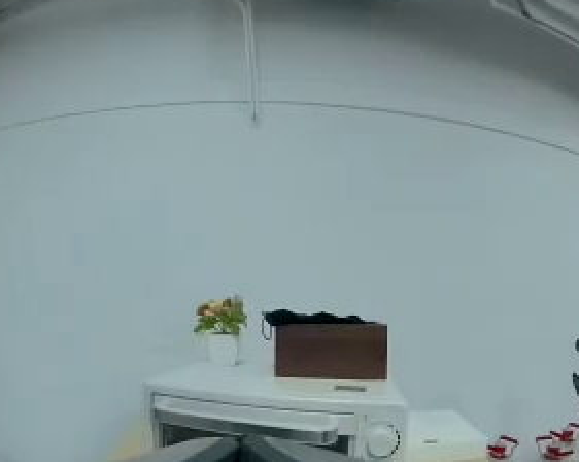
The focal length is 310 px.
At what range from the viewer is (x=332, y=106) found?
5.261 feet

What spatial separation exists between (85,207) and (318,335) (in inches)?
50.67

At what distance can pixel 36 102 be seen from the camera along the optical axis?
1390 mm

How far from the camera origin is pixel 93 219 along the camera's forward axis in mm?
1271

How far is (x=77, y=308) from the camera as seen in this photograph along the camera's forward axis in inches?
45.46

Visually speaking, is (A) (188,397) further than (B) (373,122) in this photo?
No

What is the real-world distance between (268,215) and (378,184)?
0.554 m

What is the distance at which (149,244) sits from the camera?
1280mm

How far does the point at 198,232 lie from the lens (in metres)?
1.328

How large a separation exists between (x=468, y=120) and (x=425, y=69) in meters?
0.391

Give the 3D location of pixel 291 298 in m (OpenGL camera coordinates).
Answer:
(0.012, -0.284, -1.311)

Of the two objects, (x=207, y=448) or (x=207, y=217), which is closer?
(x=207, y=448)

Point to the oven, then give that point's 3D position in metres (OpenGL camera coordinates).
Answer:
(281, 415), at (-0.006, -0.265, -0.400)

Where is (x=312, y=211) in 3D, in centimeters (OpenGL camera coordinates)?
(10.3, 8.9, -143.0)

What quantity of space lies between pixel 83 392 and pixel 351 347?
1.248m

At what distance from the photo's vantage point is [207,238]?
1.326 m

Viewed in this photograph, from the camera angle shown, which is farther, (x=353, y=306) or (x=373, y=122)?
(x=373, y=122)

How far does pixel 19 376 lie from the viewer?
1019 mm
